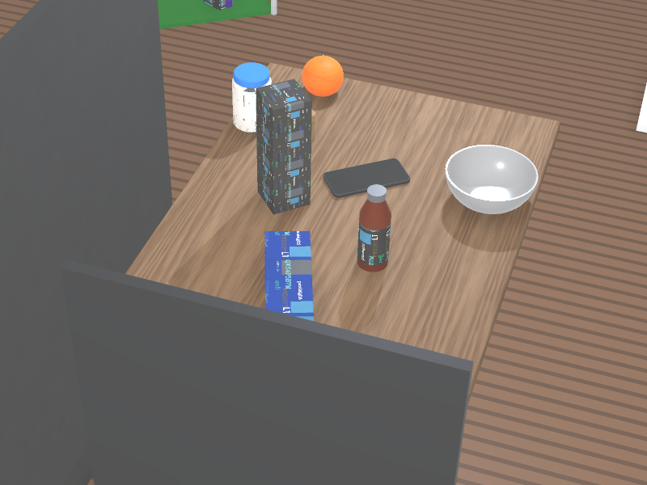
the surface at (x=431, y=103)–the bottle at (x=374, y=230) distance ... 0.5 m.
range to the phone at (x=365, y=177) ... 2.2 m.
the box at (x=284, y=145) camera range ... 2.1 m.
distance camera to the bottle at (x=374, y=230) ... 2.0 m.
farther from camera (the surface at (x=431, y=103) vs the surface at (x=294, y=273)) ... The surface at (x=431, y=103).
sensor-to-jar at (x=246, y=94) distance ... 2.3 m.
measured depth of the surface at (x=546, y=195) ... 3.5 m.
